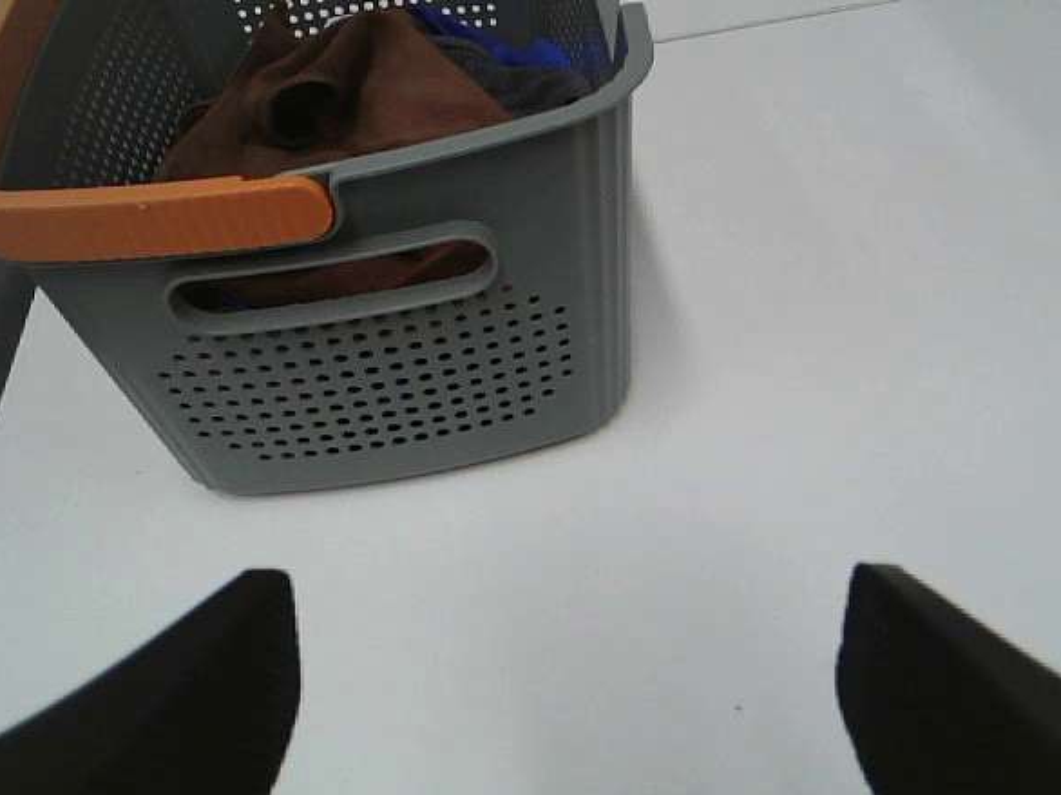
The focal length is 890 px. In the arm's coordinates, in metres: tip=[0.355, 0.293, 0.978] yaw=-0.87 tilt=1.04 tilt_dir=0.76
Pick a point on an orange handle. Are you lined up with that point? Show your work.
Orange handle: at (154, 212)
Where the gripper would land if lowered vertically: below the image
Gap right in the image ≈ -0.139 m
Gap up in the image ≈ 0.179 m
Image right, in the arm's axes = (cos(yaw), sin(yaw)) = (cos(-0.87), sin(-0.87)) = (0.645, -0.764)
Image up, in the arm's axes = (-sin(yaw), cos(yaw)) = (0.764, 0.645)
Move = gap right × image right + gap up × image up = -0.139 × (0.645, -0.764) + 0.179 × (0.764, 0.645) = (0.047, 0.222) m
New position = tip + move = (0.355, 0.293) + (0.047, 0.222) = (0.402, 0.515) m
Length of the move = √(0.047² + 0.222²) = 0.227 m
Lined up (within 0.02 m)? 0.227 ≥ 0.02, so no
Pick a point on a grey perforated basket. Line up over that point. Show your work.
Grey perforated basket: at (390, 370)
Where the gripper would land if lowered vertically: below the image
Gap right in the image ≈ -0.087 m
Gap up in the image ≈ 0.193 m
Image right, in the arm's axes = (cos(yaw), sin(yaw)) = (cos(-0.87), sin(-0.87)) = (0.645, -0.764)
Image up, in the arm's axes = (-sin(yaw), cos(yaw)) = (0.764, 0.645)
Move = gap right × image right + gap up × image up = -0.087 × (0.645, -0.764) + 0.193 × (0.764, 0.645) = (0.091, 0.191) m
New position = tip + move = (0.355, 0.293) + (0.091, 0.191) = (0.446, 0.484) m
Length of the move = √(0.091² + 0.191²) = 0.212 m
Lined up before the move (within 0.02 m)? 0.212 ≥ 0.02, so no
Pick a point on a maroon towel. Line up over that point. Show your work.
Maroon towel: at (343, 89)
Where the gripper would land if lowered vertically: below the image
Gap right in the image ≈ -0.118 m
Gap up in the image ≈ 0.341 m
Image right, in the arm's axes = (cos(yaw), sin(yaw)) = (cos(-0.87), sin(-0.87)) = (0.645, -0.764)
Image up, in the arm's axes = (-sin(yaw), cos(yaw)) = (0.764, 0.645)
Move = gap right × image right + gap up × image up = -0.118 × (0.645, -0.764) + 0.341 × (0.764, 0.645) = (0.184, 0.310) m
New position = tip + move = (0.355, 0.293) + (0.184, 0.310) = (0.539, 0.603) m
Length of the move = √(0.184² + 0.310²) = 0.360 m
Lined up before the move (within 0.02 m)? 0.360 ≥ 0.02, so no
